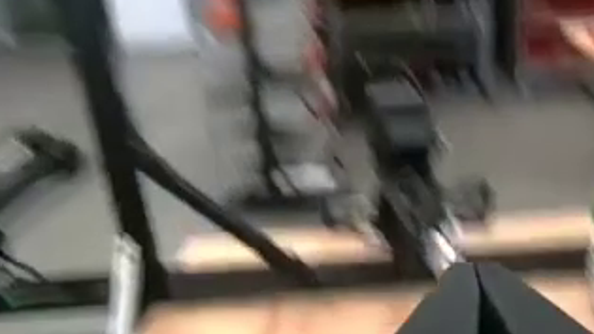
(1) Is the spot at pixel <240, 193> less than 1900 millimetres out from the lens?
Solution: No.
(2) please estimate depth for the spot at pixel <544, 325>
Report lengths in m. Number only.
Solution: 0.07
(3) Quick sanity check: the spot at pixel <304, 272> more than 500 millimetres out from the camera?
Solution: Yes.
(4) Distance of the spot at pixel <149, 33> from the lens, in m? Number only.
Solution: 4.43
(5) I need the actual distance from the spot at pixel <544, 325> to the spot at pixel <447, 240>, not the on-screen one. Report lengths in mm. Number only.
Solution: 767
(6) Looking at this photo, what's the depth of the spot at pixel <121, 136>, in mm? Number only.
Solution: 794
